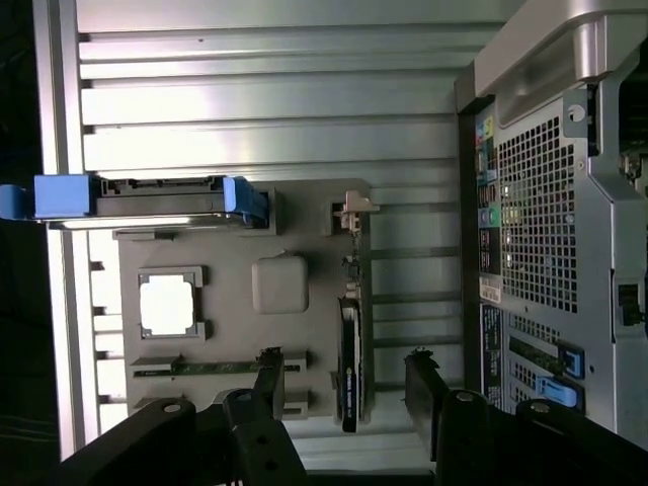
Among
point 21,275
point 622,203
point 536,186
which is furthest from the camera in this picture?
point 21,275

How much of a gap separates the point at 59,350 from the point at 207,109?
0.250 meters

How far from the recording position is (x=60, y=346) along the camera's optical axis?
1.145 ft

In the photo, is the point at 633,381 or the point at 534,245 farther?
the point at 534,245

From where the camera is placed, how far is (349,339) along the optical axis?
27.3cm

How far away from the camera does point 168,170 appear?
0.348m

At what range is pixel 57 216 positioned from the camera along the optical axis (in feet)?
0.620

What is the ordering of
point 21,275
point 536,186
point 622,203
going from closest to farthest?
point 622,203, point 536,186, point 21,275

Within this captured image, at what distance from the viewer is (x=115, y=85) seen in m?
0.347

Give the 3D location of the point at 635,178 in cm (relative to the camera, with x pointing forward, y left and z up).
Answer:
(33.3, -26.4, 5.9)

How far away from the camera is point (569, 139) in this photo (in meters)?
0.213

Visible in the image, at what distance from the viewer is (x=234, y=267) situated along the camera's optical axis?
343 mm

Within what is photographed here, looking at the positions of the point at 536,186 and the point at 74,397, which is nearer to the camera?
the point at 536,186

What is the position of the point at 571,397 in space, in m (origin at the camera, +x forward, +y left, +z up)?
(0.217, -0.137, -0.082)

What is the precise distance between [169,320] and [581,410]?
0.956 feet

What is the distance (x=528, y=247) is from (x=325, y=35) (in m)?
0.242

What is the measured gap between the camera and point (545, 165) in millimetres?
239

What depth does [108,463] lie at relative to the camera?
7.5 centimetres

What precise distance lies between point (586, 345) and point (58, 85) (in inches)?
17.39

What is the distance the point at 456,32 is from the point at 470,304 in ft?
0.774

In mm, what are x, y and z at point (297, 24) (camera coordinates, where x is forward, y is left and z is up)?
(345, 22, 194)

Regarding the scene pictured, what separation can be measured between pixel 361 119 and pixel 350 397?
8.97 inches

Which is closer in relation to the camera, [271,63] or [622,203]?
[622,203]
